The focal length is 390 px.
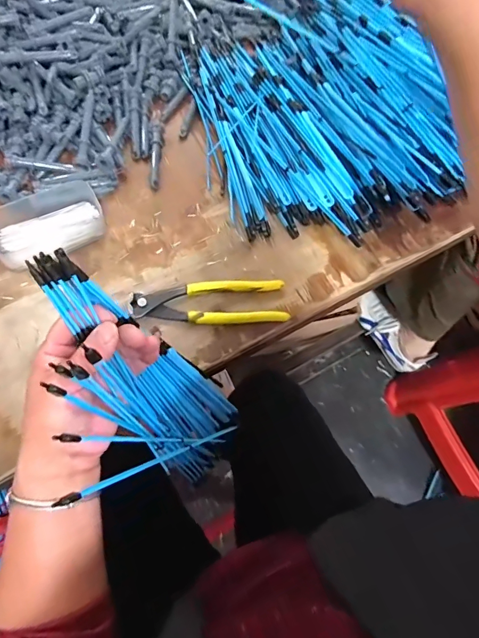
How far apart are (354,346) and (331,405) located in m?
0.21

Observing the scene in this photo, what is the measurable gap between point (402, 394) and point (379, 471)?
233mm

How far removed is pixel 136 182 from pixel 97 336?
276mm

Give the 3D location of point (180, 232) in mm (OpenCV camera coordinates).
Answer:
(-70, -103, 451)

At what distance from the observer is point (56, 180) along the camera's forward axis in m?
0.44

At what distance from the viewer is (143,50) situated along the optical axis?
512mm

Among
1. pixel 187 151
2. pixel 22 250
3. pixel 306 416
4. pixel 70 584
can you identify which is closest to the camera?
pixel 70 584

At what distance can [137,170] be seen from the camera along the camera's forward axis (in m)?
0.48

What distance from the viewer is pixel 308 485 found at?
1.865 feet

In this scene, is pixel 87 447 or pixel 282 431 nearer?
pixel 87 447

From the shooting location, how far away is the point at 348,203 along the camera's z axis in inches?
17.35

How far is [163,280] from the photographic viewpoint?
1.395ft

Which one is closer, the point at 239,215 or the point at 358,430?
the point at 239,215

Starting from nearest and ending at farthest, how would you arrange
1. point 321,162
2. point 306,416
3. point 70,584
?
point 70,584
point 321,162
point 306,416

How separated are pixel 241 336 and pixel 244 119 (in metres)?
0.28

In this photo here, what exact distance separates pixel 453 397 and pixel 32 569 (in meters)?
1.13

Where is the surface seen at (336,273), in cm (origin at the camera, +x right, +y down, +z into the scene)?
(11.0, -5.4, 45.5)

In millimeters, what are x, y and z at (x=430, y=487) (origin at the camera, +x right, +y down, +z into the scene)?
(525, 463, 1151)

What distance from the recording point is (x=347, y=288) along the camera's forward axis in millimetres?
447

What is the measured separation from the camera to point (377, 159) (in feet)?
1.50

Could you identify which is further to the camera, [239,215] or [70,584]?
[239,215]

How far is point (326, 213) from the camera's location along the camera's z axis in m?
0.44

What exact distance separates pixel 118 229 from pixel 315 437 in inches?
15.68
